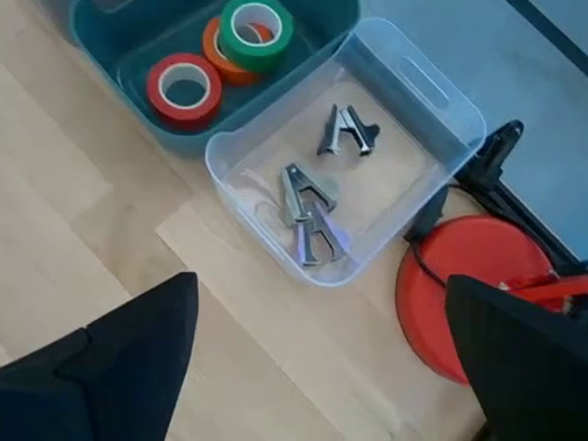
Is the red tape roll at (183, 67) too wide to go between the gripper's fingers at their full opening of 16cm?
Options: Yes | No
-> No
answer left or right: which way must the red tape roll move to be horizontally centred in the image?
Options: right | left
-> right
